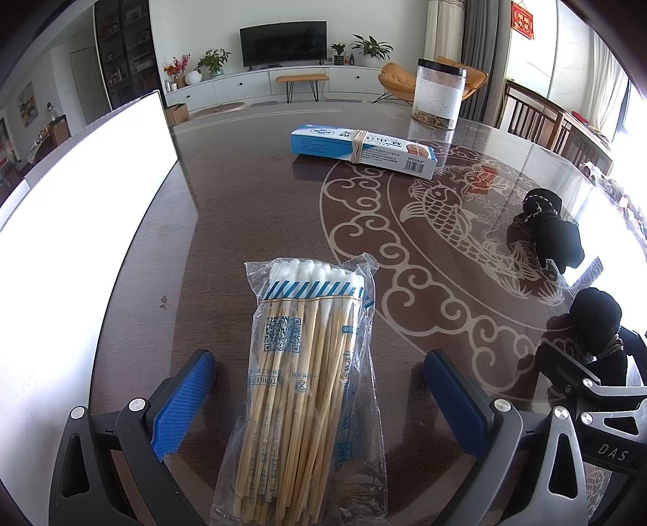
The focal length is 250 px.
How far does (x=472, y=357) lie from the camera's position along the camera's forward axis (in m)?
0.112

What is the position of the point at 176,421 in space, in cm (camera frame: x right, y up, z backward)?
(-5.0, -5.0, -6.8)

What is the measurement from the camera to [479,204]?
0.631ft

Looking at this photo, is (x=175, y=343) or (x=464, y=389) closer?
(x=464, y=389)

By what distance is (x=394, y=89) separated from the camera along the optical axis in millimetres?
1390

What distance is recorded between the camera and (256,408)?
0.083 metres

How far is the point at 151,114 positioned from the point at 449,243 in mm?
307

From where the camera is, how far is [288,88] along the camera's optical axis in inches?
76.58

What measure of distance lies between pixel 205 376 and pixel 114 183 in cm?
16.9

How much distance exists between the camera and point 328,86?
197.4 cm

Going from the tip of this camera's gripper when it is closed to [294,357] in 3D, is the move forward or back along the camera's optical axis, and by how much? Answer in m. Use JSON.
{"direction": "back", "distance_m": 0.039}

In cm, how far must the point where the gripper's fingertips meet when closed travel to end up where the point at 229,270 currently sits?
7.0

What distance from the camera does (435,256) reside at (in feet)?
0.501

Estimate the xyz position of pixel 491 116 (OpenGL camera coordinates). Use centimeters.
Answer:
(169.3, 158.8, -157.4)

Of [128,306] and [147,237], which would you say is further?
[147,237]

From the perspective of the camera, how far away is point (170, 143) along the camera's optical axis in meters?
0.228

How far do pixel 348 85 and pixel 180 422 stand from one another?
2.814 metres

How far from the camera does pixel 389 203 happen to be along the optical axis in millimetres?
186

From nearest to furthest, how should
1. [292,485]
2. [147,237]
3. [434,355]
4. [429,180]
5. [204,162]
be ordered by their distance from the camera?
[292,485] < [434,355] < [147,237] < [429,180] < [204,162]

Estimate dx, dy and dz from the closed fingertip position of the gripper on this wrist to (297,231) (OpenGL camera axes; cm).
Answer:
(-1.3, 6.8, -3.6)

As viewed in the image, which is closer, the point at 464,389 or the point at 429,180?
the point at 464,389

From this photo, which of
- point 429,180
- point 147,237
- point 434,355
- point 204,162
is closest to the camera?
point 434,355

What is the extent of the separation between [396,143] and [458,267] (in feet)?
0.452

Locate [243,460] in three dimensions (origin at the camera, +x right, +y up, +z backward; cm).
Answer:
(-2.7, -6.7, -7.2)

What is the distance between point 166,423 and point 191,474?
0.047 meters

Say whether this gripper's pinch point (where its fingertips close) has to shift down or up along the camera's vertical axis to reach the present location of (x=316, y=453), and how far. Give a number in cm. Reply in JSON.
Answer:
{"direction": "down", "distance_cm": 2.8}

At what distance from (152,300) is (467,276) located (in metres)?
0.205
